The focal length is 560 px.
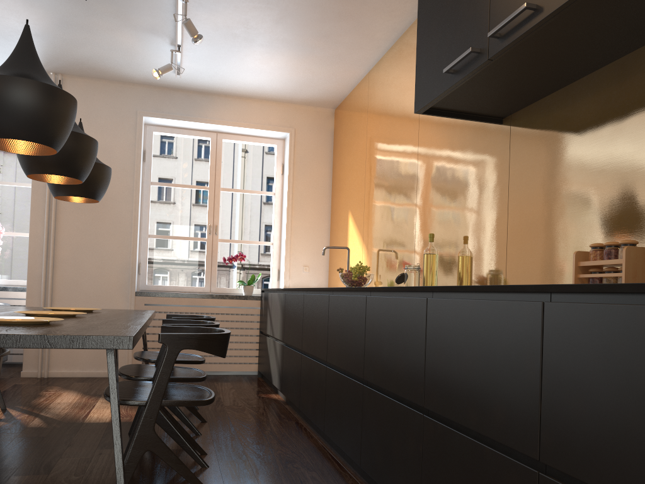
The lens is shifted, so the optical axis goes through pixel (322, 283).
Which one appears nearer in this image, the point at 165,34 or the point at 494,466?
the point at 494,466

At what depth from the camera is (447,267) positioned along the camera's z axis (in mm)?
3282

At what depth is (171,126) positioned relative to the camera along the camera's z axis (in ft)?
18.4

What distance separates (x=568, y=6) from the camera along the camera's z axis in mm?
1662

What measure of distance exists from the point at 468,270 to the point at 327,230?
2.90m

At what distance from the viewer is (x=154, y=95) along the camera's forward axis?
5365mm

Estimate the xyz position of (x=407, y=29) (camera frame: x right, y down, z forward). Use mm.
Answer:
(615, -1831, 4017)

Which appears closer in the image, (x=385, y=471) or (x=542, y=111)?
(x=385, y=471)

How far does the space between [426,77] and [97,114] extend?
3.78m

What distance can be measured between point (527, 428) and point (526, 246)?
1368mm

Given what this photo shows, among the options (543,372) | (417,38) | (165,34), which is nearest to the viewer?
(543,372)

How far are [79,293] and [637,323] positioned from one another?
16.4ft

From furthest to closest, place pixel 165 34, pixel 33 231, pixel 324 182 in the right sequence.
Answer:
1. pixel 324 182
2. pixel 33 231
3. pixel 165 34

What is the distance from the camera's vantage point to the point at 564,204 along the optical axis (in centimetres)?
231

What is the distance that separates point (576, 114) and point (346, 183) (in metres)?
3.18

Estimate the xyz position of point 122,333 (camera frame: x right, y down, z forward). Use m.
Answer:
(-0.72, 0.18, 1.99)

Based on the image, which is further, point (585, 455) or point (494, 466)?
point (494, 466)

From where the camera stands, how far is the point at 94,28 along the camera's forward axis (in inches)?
166

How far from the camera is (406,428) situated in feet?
6.74

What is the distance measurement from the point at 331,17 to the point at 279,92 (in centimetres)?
156

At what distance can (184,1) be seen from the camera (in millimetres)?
3678

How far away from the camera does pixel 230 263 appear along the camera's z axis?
557 cm

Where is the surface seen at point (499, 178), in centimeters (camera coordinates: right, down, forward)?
(89, -53, 279)
